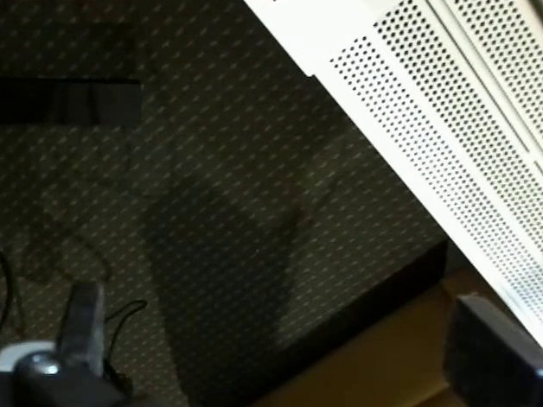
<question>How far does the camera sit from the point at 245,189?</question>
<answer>1225 mm</answer>
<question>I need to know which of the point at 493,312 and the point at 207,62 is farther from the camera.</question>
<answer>The point at 207,62</answer>
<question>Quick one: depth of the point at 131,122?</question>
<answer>1056 mm</answer>
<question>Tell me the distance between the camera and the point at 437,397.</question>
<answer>1165 mm</answer>
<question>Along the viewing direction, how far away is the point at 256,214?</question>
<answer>1265 mm</answer>
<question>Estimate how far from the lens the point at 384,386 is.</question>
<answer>1272 mm</answer>
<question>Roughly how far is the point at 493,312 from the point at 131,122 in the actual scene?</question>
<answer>959 mm</answer>
